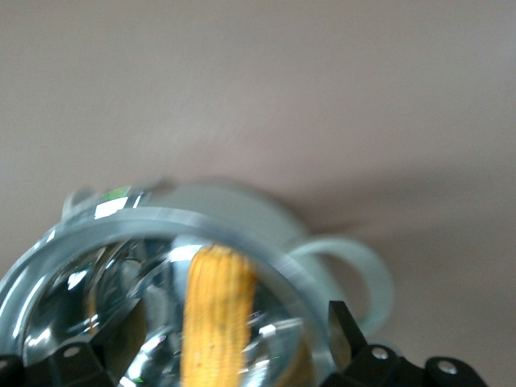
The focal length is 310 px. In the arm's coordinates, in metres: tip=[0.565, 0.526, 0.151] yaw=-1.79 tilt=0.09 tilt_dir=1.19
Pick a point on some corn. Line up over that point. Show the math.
Corn: at (215, 315)
Going straight down, the gripper lands at: (248, 280)
Gap right in the picture ≈ -0.021 m
Gap up in the picture ≈ -0.021 m
Picture right, in the arm's axes = (cos(yaw), sin(yaw)) = (cos(-1.79), sin(-1.79)) = (-0.217, -0.976)
Picture up, in the arm's axes = (-sin(yaw), cos(yaw)) = (0.976, -0.217)
Move = gap right · picture right + gap up · picture up = -0.021 · (-0.217, -0.976) + (-0.021) · (0.976, -0.217) = (-0.016, 0.025) m
New position = tip + move = (0.565, 0.526) + (-0.016, 0.025) = (0.549, 0.551) m
Length of the move = √((-0.016)² + 0.025²) = 0.030 m
Lined up to begin with (within 0.02 m)? 0.030 ≥ 0.02, so no
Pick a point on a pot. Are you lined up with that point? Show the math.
Pot: at (160, 222)
Going straight down, the gripper lands at: (248, 280)
Gap right in the picture ≈ -0.054 m
Gap up in the picture ≈ 0.040 m
Picture right, in the arm's axes = (cos(yaw), sin(yaw)) = (cos(-1.79), sin(-1.79)) = (-0.217, -0.976)
Picture up, in the arm's axes = (-sin(yaw), cos(yaw)) = (0.976, -0.217)
Move = gap right · picture right + gap up · picture up = -0.054 · (-0.217, -0.976) + 0.040 · (0.976, -0.217) = (0.051, 0.044) m
New position = tip + move = (0.565, 0.526) + (0.051, 0.044) = (0.616, 0.570) m
Length of the move = √(0.051² + 0.044²) = 0.067 m
Lined up (within 0.02 m)? 0.067 ≥ 0.02, so no
